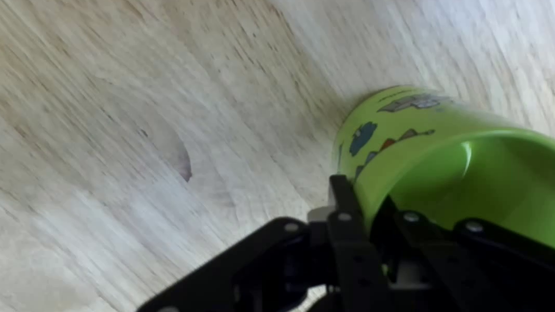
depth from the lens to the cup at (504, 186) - 0.188m
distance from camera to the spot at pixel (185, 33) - 0.201m
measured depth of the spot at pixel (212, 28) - 0.200m
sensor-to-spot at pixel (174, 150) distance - 0.223m
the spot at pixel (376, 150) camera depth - 0.155m
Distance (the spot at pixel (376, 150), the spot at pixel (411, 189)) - 0.081m
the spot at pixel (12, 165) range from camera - 0.227m
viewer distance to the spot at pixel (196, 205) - 0.236m
